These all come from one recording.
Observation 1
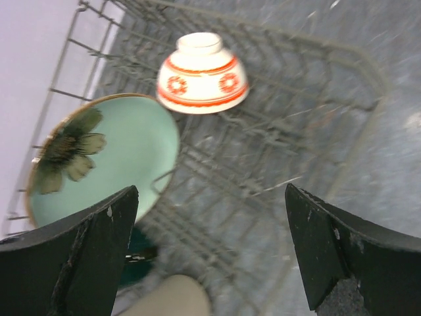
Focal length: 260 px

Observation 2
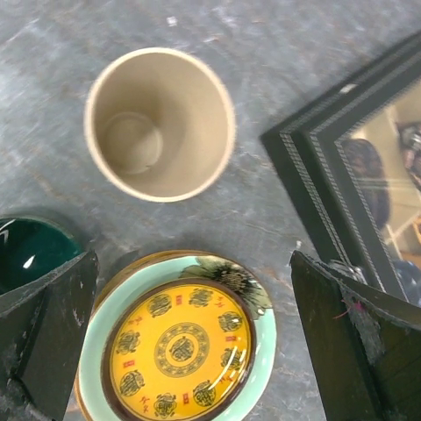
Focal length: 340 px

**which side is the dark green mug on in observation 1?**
left

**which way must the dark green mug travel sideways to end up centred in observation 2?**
right

